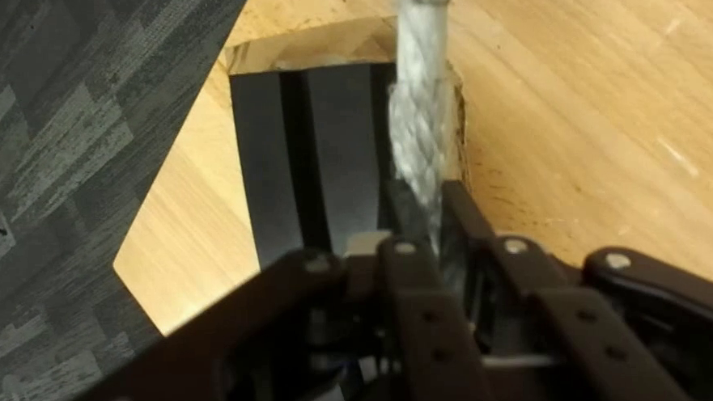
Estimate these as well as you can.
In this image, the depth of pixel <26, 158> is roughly 221.3 cm.
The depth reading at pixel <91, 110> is 191.9 cm.
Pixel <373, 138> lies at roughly 20.4 cm from the camera.
